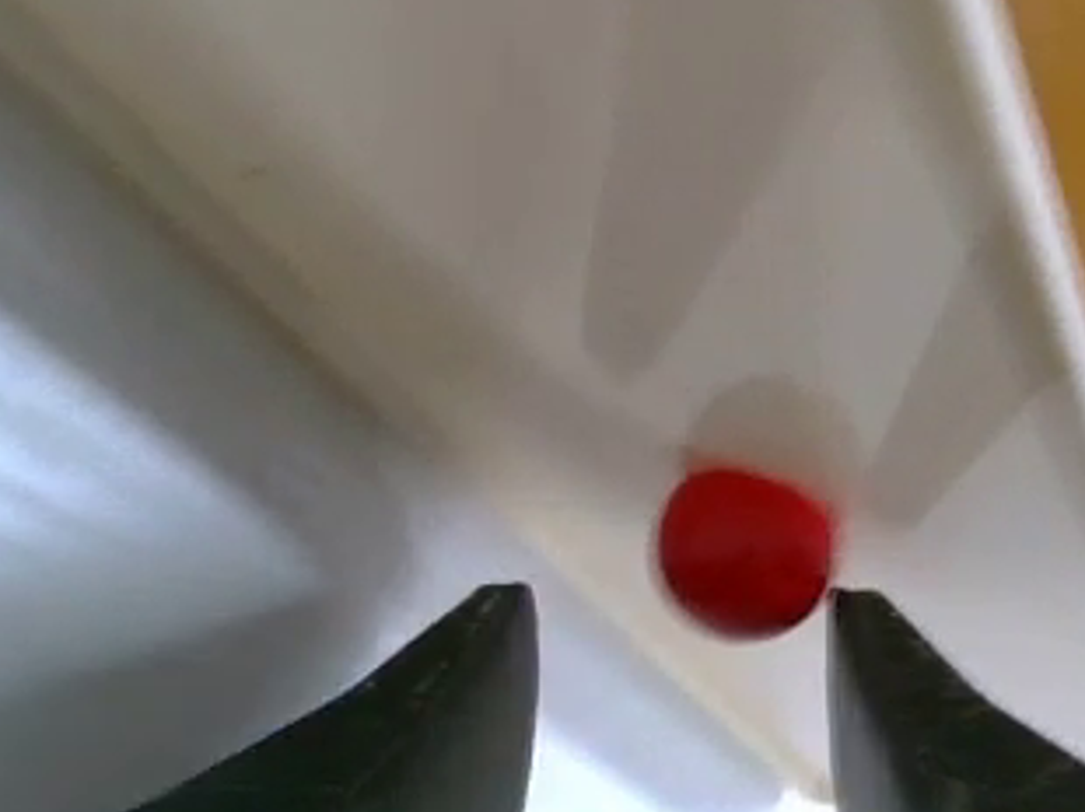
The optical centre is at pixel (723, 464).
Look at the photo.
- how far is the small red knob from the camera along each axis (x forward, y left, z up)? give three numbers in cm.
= [13.5, -0.3, -0.8]
